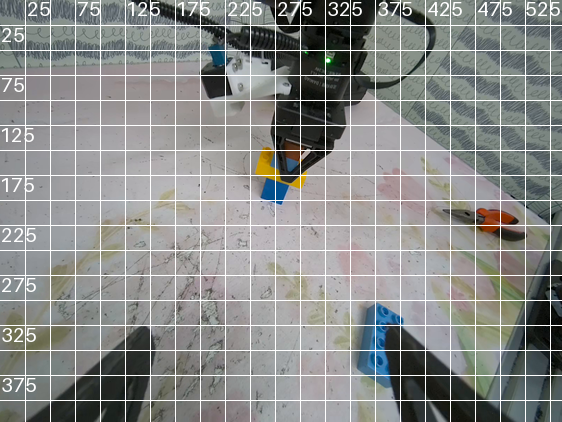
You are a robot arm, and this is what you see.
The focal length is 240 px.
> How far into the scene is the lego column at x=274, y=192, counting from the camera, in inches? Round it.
13 inches
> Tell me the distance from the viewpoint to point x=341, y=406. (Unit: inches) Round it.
9 inches
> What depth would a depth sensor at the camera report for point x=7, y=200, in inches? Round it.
9 inches
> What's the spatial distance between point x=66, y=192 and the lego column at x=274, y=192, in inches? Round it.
10 inches
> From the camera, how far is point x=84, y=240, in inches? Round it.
9 inches
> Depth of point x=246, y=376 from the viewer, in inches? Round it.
8 inches
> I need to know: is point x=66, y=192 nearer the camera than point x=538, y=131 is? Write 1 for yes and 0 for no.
1
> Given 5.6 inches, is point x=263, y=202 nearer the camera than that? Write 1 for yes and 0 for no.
0
